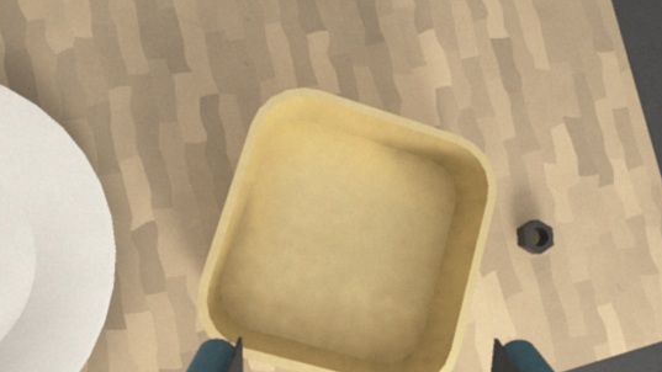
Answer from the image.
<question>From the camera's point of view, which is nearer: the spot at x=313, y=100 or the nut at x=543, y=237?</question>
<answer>spot at x=313, y=100</answer>
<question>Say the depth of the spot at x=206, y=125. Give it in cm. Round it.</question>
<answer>27</answer>
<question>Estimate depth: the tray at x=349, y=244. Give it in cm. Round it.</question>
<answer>26</answer>
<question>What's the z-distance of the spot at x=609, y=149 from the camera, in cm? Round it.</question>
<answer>29</answer>
